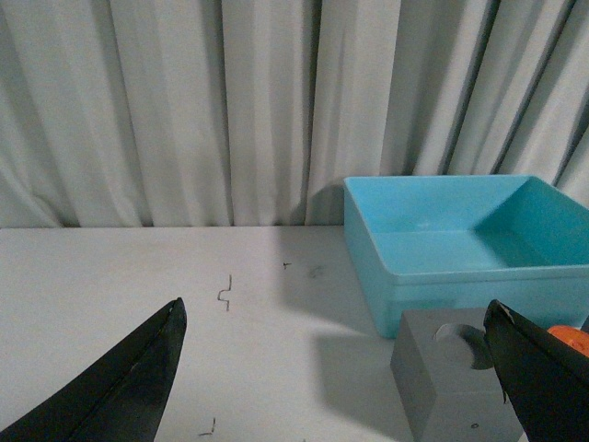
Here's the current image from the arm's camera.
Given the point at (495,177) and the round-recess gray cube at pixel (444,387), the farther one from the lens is the point at (495,177).
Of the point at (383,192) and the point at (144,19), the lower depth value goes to the point at (144,19).
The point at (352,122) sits 51.5 cm from the camera.
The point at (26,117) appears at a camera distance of 51.0 cm.
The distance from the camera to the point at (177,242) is 57.8 cm.
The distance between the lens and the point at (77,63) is 46.1 cm.
